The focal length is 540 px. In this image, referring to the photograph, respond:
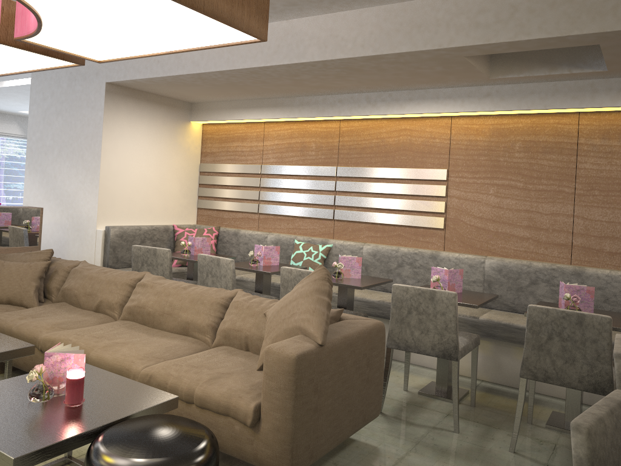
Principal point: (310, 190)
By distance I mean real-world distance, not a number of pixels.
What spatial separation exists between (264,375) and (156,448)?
0.60m

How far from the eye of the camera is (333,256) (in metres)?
4.86

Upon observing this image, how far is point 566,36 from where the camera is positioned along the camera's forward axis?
9.44 feet

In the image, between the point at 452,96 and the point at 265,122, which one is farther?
the point at 265,122

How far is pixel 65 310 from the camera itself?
3.50m

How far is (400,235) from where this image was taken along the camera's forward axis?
15.5 feet

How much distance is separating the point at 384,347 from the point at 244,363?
2.33 feet

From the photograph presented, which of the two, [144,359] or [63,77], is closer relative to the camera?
[144,359]

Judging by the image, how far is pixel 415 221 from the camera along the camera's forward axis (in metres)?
4.62

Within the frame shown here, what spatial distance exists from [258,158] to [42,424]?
3959mm

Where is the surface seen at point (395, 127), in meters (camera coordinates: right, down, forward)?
(0.76, -0.57, 4.77)

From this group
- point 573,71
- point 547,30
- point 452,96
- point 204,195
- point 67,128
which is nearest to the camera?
point 547,30

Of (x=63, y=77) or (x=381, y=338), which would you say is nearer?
(x=381, y=338)

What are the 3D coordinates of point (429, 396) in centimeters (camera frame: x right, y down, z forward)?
(76, 132, 344)

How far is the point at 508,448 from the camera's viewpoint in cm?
278

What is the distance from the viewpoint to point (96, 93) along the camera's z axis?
5035mm

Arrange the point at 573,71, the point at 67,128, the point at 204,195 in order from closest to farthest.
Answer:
the point at 573,71
the point at 67,128
the point at 204,195

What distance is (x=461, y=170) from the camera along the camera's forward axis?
14.6 ft

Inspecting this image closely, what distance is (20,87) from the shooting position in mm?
7387

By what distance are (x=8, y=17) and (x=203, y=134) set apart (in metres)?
3.41

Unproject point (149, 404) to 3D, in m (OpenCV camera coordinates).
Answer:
(-0.61, 0.81, 2.04)

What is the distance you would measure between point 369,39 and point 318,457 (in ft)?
8.14

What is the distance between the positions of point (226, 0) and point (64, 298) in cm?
256
